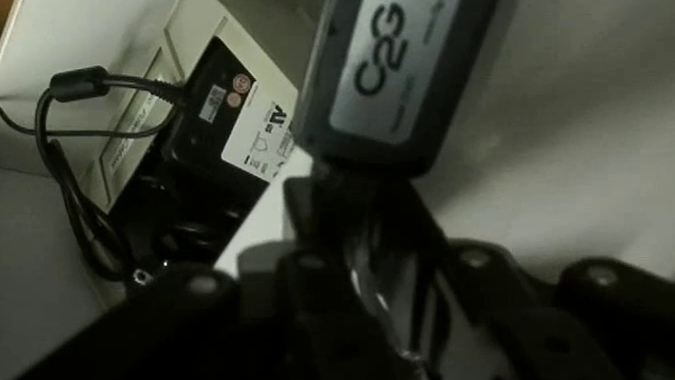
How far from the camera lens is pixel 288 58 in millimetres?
410

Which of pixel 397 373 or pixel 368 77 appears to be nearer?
pixel 397 373

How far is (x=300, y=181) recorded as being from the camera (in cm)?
16.4

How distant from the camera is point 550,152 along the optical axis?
0.195m

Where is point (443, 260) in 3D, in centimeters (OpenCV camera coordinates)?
(1.9, 1.3, 13.5)

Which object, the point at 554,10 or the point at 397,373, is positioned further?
the point at 554,10

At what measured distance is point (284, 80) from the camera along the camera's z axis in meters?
0.386

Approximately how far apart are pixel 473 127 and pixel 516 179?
1.02 inches

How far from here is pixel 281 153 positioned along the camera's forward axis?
1.422ft

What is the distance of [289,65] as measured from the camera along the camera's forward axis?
40.3 cm

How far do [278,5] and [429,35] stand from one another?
362 millimetres

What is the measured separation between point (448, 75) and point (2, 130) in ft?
1.407

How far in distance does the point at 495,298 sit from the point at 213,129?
32.6 centimetres

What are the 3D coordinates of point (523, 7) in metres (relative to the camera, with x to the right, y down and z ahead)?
(0.038, -0.038, 0.161)

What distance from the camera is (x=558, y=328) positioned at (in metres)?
0.105

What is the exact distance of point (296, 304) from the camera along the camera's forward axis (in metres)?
0.111

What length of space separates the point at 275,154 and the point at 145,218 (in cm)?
10.7

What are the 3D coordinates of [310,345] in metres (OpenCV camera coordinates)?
(-0.004, 0.020, 0.096)

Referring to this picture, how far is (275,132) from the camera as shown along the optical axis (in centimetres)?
43.1

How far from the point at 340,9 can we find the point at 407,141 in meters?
0.030
